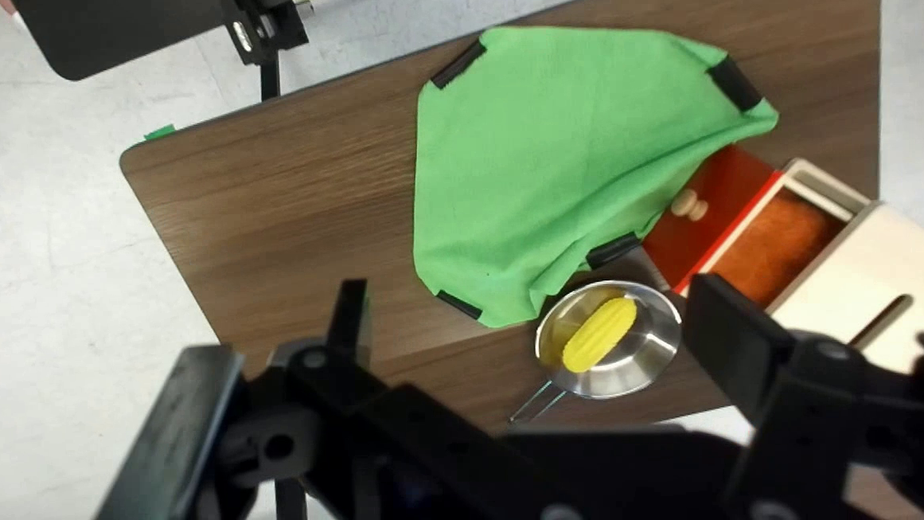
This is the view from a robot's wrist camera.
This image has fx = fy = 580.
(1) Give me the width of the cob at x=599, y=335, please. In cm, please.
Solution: approximately 3.6 centimeters
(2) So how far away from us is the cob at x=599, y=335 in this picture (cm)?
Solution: approximately 56.2 centimeters
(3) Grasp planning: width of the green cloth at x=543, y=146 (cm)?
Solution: approximately 29.5 centimeters
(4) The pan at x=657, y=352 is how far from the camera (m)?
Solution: approximately 0.586 meters
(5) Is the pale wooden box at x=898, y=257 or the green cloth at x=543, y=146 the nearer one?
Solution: the pale wooden box
